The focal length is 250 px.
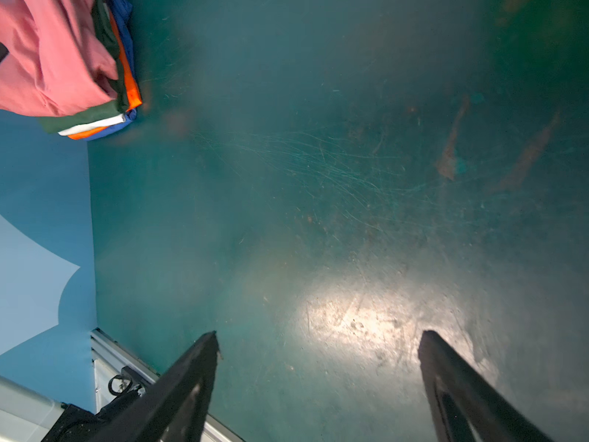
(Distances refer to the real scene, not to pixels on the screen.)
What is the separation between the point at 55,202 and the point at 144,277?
33.5 centimetres

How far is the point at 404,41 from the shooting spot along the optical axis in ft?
0.613

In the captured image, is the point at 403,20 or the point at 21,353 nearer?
the point at 403,20

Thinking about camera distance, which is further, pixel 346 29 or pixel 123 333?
pixel 123 333

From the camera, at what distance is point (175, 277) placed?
0.431 m

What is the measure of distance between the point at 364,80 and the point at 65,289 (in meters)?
0.810

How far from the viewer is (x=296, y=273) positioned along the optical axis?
0.274 metres

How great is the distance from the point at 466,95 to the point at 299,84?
6.09 inches

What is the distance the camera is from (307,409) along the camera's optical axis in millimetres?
280

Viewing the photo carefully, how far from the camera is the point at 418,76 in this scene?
18.4cm

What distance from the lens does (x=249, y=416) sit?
340mm

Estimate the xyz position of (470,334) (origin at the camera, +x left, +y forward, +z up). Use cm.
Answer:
(-13.1, 17.8, -7.9)

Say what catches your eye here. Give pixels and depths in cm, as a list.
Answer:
- salmon-pink t-shirt [46,58]: 39.8 cm

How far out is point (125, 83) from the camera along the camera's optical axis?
0.439 m

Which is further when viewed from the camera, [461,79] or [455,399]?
[461,79]

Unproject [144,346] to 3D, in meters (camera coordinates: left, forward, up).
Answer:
(0.292, 0.525, -0.229)

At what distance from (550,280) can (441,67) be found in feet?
0.512

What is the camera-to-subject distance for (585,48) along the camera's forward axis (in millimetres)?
128
